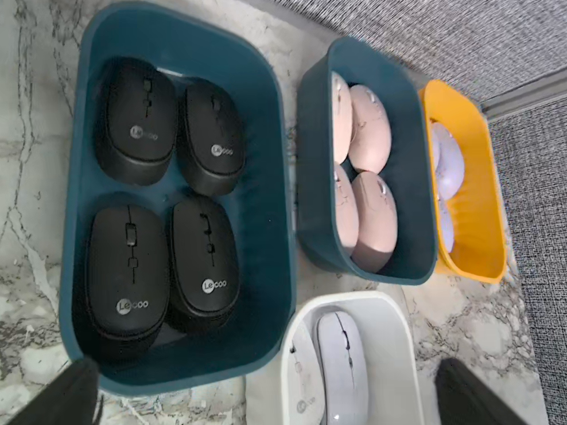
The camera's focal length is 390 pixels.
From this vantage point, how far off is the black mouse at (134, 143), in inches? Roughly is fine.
About 11 in from the camera.

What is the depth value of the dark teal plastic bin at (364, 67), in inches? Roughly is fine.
Close to 18 in.

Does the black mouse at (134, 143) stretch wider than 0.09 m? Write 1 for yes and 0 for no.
0

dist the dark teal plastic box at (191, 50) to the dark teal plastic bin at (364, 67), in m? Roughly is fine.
Close to 0.22 m.

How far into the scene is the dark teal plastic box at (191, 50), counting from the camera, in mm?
About 327 mm from the camera.

